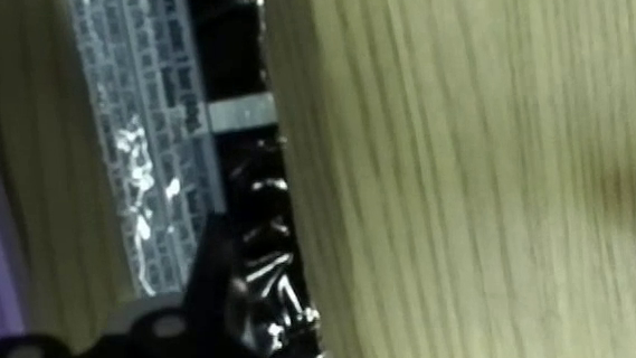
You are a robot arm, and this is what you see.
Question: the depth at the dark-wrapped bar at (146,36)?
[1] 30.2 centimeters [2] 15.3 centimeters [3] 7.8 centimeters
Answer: 2

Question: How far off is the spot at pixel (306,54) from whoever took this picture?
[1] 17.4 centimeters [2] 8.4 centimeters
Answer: 1

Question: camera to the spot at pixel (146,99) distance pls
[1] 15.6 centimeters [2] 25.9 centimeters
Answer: 1

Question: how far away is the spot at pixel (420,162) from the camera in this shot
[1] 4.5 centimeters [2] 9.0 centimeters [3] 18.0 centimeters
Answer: 3

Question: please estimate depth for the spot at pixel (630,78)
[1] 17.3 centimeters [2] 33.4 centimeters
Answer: 1

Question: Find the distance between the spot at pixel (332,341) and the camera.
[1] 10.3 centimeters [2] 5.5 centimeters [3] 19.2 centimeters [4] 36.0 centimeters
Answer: 3

